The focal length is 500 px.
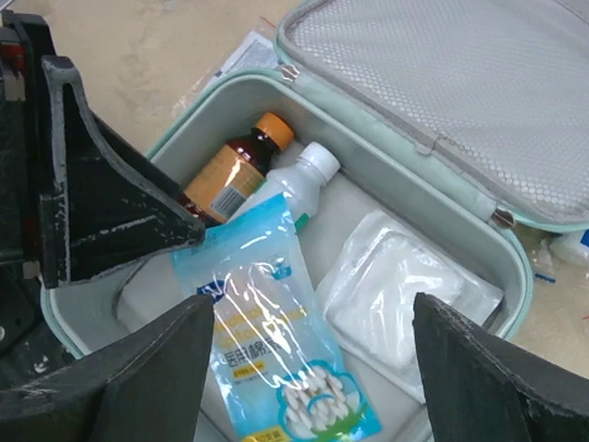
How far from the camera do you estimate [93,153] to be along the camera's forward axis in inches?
8.47

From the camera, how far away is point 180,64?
47.0 centimetres

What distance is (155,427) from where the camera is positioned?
0.315 feet

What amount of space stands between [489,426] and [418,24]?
32.5cm

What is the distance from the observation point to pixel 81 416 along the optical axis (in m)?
0.067

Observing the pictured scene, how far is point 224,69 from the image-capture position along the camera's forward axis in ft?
1.466

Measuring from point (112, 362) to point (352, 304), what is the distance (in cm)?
25.8

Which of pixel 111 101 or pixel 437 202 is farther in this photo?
pixel 111 101

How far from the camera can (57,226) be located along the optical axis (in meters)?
0.211

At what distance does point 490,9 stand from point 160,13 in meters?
0.310

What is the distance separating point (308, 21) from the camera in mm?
356

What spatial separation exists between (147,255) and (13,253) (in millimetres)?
64

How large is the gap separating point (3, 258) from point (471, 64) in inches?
11.51

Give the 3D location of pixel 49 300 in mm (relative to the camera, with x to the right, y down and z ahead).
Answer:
(-161, 53, 327)

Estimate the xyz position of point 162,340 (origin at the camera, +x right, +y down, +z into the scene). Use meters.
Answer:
(-0.028, 0.025, 0.104)

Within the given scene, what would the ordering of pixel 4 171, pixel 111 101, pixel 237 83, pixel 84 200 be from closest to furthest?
pixel 4 171 < pixel 84 200 < pixel 237 83 < pixel 111 101

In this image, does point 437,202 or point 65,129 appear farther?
point 437,202

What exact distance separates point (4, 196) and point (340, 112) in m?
0.197

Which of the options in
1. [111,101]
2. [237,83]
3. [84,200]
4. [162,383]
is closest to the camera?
[162,383]

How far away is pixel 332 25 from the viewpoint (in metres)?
0.353

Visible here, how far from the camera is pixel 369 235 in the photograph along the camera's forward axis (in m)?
0.360

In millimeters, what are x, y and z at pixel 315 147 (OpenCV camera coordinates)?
(16, -53, 362)

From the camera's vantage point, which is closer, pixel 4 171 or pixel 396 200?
pixel 4 171
